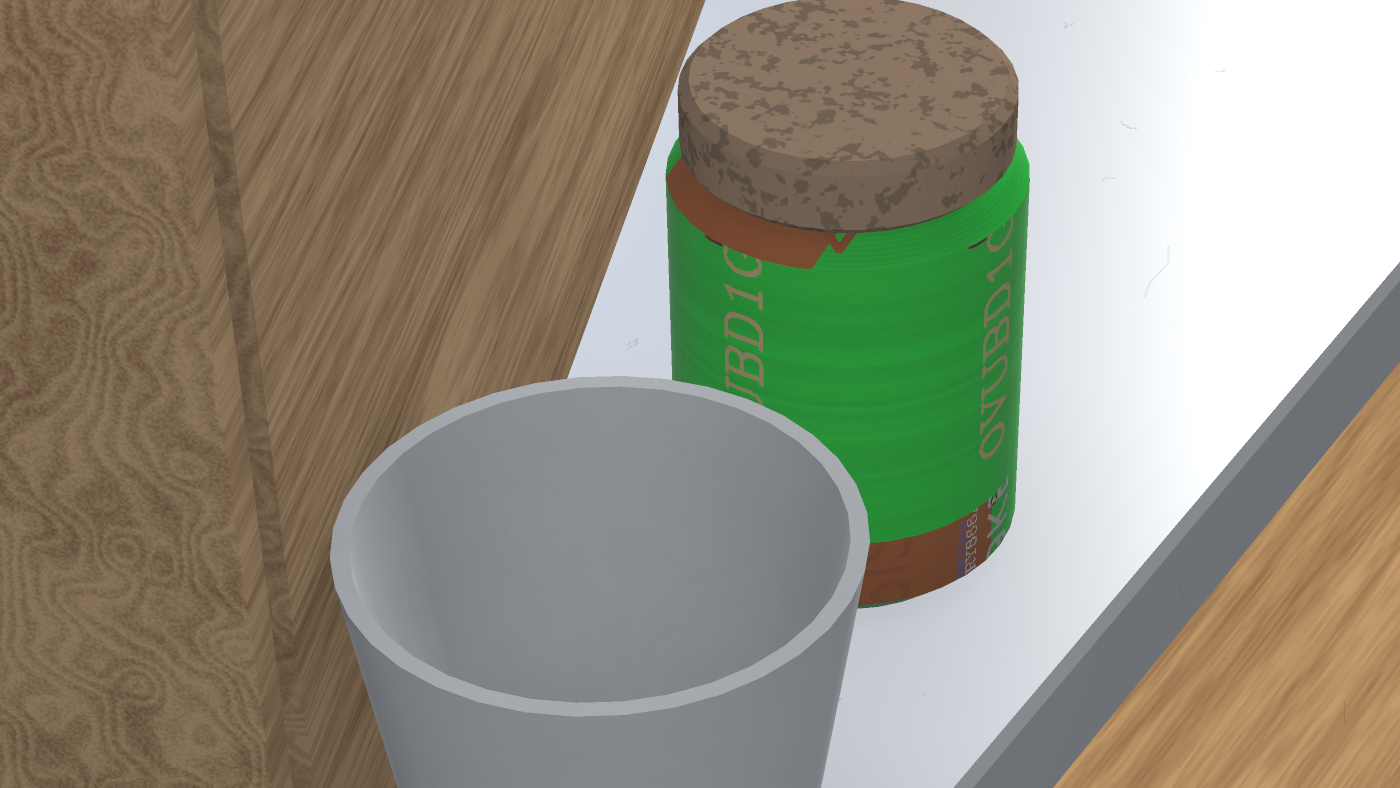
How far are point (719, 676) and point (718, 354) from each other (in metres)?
0.066

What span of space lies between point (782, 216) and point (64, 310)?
0.155 meters

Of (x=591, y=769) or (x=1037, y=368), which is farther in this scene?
(x=1037, y=368)

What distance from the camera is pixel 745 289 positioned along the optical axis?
23.15 inches

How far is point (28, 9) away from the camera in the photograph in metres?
0.435

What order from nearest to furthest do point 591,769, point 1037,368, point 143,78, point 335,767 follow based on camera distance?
1. point 143,78
2. point 591,769
3. point 335,767
4. point 1037,368

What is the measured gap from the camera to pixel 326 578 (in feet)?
1.710

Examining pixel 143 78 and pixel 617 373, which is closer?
pixel 143 78

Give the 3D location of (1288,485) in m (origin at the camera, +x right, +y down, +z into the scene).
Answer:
(0.125, 0.019, 0.699)

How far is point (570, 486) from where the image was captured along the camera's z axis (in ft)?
1.819

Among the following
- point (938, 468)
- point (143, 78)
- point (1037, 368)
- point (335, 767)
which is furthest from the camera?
point (1037, 368)

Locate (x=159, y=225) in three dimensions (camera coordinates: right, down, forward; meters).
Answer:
(-0.074, -0.023, 0.453)

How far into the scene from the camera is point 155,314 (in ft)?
1.516

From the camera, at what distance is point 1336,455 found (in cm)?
190.2

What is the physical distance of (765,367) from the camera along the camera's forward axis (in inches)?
23.45

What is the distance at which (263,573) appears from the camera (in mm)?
499

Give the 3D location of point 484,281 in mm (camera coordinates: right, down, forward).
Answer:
(-40, -21, 611)

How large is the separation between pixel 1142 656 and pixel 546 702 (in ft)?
0.661

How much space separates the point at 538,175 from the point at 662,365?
66 mm

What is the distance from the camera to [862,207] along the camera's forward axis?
574 millimetres

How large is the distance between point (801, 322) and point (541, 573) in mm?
68

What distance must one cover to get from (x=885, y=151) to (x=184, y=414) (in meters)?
0.153
